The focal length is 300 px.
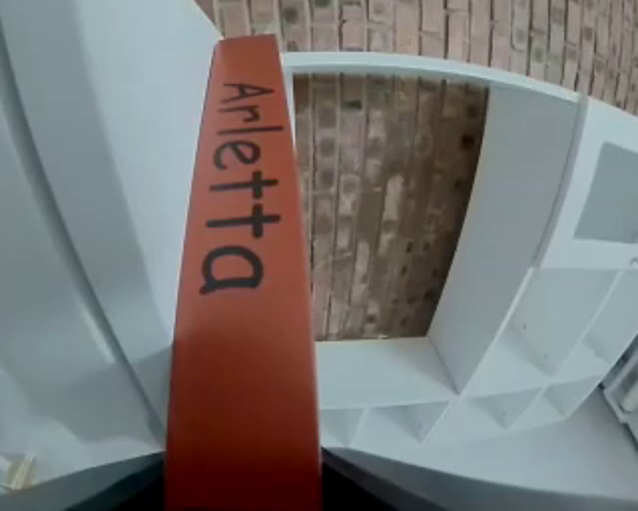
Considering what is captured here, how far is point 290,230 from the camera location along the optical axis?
10.1 centimetres

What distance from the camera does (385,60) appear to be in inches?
14.00

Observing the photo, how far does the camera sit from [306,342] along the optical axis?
0.271 ft

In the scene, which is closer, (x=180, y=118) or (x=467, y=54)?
(x=180, y=118)

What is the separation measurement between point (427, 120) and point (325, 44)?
282mm

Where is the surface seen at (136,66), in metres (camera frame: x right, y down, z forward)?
(-0.043, -0.051, 0.064)

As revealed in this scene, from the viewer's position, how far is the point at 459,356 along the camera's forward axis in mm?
774

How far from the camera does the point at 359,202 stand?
2.569 feet

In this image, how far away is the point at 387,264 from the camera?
0.89 meters

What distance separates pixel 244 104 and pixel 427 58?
34.2 centimetres

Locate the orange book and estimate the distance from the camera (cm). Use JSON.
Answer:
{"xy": [242, 338], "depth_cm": 7.9}

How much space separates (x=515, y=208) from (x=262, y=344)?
0.67 m

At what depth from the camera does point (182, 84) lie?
100 mm

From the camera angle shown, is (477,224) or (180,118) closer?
(180,118)

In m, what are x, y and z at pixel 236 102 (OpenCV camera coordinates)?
(-0.033, -0.068, 0.125)

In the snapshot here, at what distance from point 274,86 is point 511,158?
2.069 ft

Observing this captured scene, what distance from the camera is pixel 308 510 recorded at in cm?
5.6

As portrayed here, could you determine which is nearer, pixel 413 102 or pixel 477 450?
pixel 413 102
